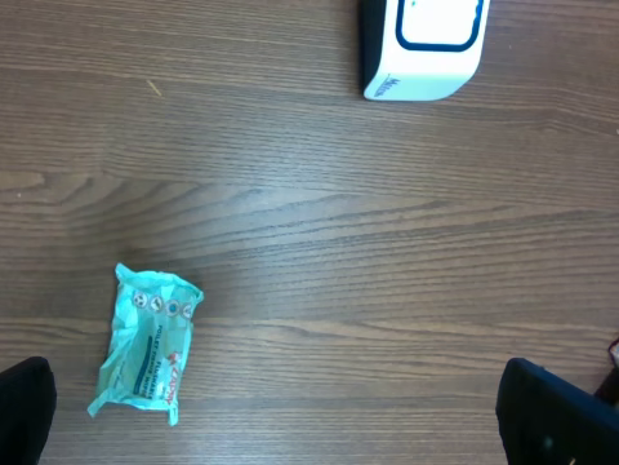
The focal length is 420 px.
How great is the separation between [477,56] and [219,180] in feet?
0.802

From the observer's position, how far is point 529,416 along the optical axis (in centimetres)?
8.1

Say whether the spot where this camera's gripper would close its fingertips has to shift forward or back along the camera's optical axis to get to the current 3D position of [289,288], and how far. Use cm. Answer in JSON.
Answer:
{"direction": "forward", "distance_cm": 29.4}

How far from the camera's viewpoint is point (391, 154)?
0.414 meters

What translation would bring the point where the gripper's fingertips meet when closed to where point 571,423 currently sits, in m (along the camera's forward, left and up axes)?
(-0.023, -0.053, 0.003)

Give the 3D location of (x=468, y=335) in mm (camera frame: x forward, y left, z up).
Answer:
(434, -158, -103)

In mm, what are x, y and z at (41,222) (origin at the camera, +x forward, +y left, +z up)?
(337, 229, 8)

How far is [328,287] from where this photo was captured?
1.306ft

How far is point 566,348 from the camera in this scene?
0.461 metres

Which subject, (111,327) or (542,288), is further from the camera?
(542,288)

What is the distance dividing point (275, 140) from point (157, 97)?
0.111 m

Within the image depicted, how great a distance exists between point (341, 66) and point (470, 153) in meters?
0.155

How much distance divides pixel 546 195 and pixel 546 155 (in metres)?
0.041

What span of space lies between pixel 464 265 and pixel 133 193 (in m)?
0.325

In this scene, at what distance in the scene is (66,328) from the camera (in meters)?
0.341

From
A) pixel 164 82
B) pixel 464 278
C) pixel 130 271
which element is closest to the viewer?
pixel 130 271

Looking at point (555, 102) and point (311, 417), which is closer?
point (311, 417)

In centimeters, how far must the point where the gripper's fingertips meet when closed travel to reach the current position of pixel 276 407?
31.9

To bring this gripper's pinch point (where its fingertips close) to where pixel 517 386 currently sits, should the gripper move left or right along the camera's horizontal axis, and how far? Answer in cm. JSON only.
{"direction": "right", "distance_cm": 5.0}

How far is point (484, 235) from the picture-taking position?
438mm

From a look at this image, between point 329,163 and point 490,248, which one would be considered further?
point 490,248

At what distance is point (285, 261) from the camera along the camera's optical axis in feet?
1.273

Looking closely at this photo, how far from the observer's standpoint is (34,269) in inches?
13.18

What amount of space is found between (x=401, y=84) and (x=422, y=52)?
3.3cm

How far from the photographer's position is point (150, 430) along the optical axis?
1.175ft

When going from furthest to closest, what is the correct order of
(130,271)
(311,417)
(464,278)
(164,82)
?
(464,278) > (311,417) > (164,82) > (130,271)

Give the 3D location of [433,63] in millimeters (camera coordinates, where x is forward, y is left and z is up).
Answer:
(357, -102, 139)
